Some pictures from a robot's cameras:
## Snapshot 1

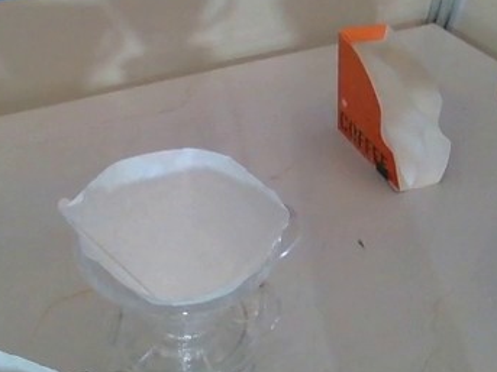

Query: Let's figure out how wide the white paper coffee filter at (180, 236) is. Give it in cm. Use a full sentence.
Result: The breadth of the white paper coffee filter at (180, 236) is about 9.4 centimeters.
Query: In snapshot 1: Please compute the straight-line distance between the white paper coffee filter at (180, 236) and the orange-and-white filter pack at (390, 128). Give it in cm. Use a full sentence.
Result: The distance from the white paper coffee filter at (180, 236) to the orange-and-white filter pack at (390, 128) is 34.1 centimeters.
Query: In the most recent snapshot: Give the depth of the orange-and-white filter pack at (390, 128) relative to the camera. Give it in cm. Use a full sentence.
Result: The distance between the lens and the orange-and-white filter pack at (390, 128) is 56.9 centimeters.
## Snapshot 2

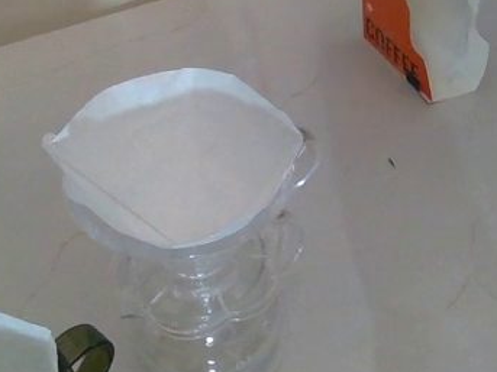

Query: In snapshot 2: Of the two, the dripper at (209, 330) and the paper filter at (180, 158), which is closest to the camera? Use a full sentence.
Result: Comparing the dripper at (209, 330) and the paper filter at (180, 158), the smaller distance from the camera belongs to the paper filter.
